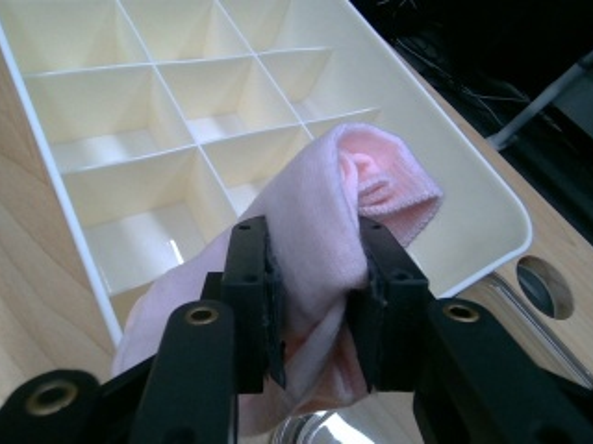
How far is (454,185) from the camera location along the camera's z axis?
226 millimetres

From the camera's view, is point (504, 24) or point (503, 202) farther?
point (504, 24)

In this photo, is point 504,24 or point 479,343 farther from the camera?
point 504,24

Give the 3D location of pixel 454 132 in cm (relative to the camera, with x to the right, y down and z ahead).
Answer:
(8.4, -4.8, 21.8)

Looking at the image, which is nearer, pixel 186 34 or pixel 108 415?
pixel 108 415

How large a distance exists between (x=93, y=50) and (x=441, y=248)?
0.792 ft

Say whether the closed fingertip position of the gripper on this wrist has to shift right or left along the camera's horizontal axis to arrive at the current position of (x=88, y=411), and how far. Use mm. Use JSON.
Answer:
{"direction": "left", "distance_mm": 29}

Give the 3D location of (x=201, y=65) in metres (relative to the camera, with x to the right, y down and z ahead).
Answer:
(-0.053, -0.086, 0.219)

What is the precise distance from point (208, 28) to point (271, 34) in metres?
0.052

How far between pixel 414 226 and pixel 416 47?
1.755 m

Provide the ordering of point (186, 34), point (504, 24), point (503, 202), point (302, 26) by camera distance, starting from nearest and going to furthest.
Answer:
point (503, 202), point (186, 34), point (302, 26), point (504, 24)

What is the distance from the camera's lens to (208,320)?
0.216ft

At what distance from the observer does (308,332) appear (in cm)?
9.0

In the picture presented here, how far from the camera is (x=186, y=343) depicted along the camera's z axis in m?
0.060

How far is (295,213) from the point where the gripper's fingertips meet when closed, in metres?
0.023

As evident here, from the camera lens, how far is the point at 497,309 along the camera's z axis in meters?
0.271

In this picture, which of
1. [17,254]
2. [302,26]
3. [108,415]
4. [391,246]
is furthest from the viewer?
[302,26]

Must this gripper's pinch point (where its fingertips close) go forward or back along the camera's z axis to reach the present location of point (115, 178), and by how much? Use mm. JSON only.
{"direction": "forward", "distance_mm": 62}

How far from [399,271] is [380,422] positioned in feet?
0.514

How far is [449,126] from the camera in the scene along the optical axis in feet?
0.722

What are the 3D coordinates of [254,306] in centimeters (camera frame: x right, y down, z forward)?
(-0.8, 1.5, 7.2)

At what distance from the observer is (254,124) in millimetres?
256

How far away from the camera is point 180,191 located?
0.212 meters

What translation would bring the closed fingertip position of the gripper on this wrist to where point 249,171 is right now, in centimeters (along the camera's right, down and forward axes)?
(-2.9, -3.8, 12.0)

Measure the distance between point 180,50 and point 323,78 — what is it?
3.89 inches

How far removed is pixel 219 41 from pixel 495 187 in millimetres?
187

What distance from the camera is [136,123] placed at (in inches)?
9.08
